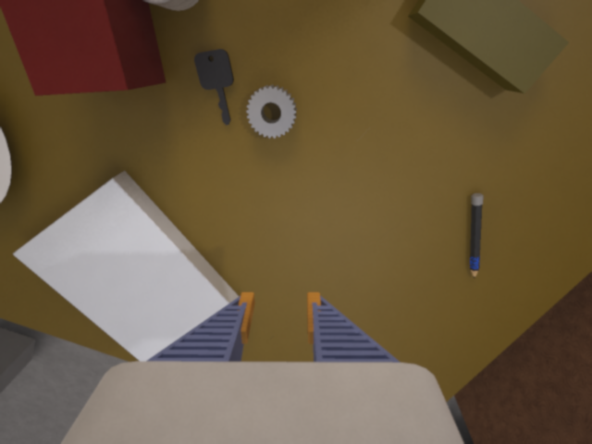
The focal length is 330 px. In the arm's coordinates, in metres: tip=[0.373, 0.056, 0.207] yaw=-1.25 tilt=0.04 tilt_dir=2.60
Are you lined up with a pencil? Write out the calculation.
Pencil: pixel (475, 232)
Going straight down, the gripper lands at: (293, 198)
Offset right in the image ≈ 0.158 m
Offset up in the image ≈ -0.027 m
Image right, in the arm's axes = (cos(yaw), sin(yaw)) = (cos(-1.25), sin(-1.25)) = (0.315, -0.949)
Image up, in the arm's axes = (-sin(yaw), cos(yaw)) = (0.949, 0.315)
Move = offset right * image right + offset up * image up = 0.158 * (0.315, -0.949) + (-0.027) * (0.949, 0.315) = (0.024, -0.158) m
Target = tip + move = (0.373, 0.056) + (0.024, -0.158) = (0.397, -0.102) m
Length of the move = sqrt(0.024^2 + (-0.158)^2) = 0.160 m
Lined up (within 0.02 m)? 0.160 >= 0.02, so no
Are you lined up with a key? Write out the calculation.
Key: pixel (215, 76)
Going straight down, the gripper lands at: (293, 198)
Offset right in the image ≈ -0.056 m
Offset up in the image ≈ 0.098 m
Image right, in the arm's axes = (cos(yaw), sin(yaw)) = (cos(-1.25), sin(-1.25)) = (0.315, -0.949)
Image up, in the arm's axes = (-sin(yaw), cos(yaw)) = (0.949, 0.315)
Move = offset right * image right + offset up * image up = -0.056 * (0.315, -0.949) + 0.098 * (0.949, 0.315) = (0.075, 0.084) m
Target = tip + move = (0.373, 0.056) + (0.075, 0.084) = (0.448, 0.140) m
Length of the move = sqrt(0.075^2 + 0.084^2) = 0.113 m
Lined up (within 0.02 m)? 0.113 >= 0.02, so no
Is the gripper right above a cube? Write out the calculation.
Cube: pixel (85, 44)
Going straight down, the gripper lands at: (293, 198)
Offset right in the image ≈ -0.114 m
Offset up in the image ≈ 0.118 m
Image right, in the arm's axes = (cos(yaw), sin(yaw)) = (cos(-1.25), sin(-1.25)) = (0.315, -0.949)
Image up, in the arm's axes = (-sin(yaw), cos(yaw)) = (0.949, 0.315)
Move = offset right * image right + offset up * image up = -0.114 * (0.315, -0.949) + 0.118 * (0.949, 0.315) = (0.076, 0.145) m
Target = tip + move = (0.373, 0.056) + (0.076, 0.145) = (0.449, 0.201) m
Length of the move = sqrt(0.076^2 + 0.145^2) = 0.164 m
Lined up (within 0.02 m)? 0.164 >= 0.02, so no
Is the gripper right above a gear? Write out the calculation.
Gear: pixel (260, 116)
Going straight down, the gripper lands at: (293, 198)
Offset right in the image ≈ -0.023 m
Offset up in the image ≈ 0.072 m
Image right, in the arm's axes = (cos(yaw), sin(yaw)) = (cos(-1.25), sin(-1.25)) = (0.315, -0.949)
Image up, in the arm's axes = (-sin(yaw), cos(yaw)) = (0.949, 0.315)
Move = offset right * image right + offset up * image up = -0.023 * (0.315, -0.949) + 0.072 * (0.949, 0.315) = (0.061, 0.045) m
Target = tip + move = (0.373, 0.056) + (0.061, 0.045) = (0.434, 0.101) m
Length of the move = sqrt(0.061^2 + 0.045^2) = 0.076 m
Lined up (within 0.02 m)? 0.076 >= 0.02, so no
